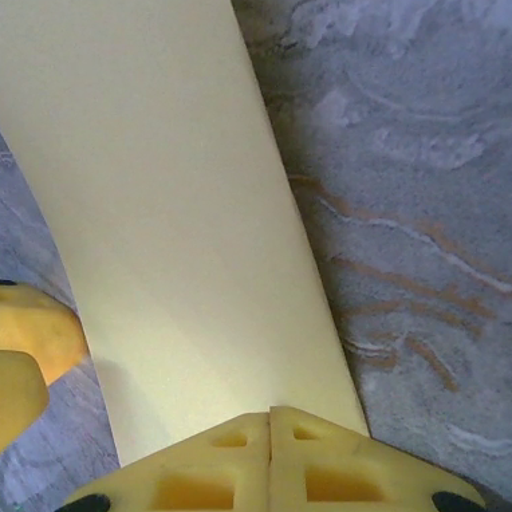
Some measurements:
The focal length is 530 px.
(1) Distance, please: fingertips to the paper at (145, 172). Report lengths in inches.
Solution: It's 2.1 inches.
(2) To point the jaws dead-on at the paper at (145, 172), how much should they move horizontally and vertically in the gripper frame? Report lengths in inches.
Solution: It's 0.9 inches left and 1.6 inches up.
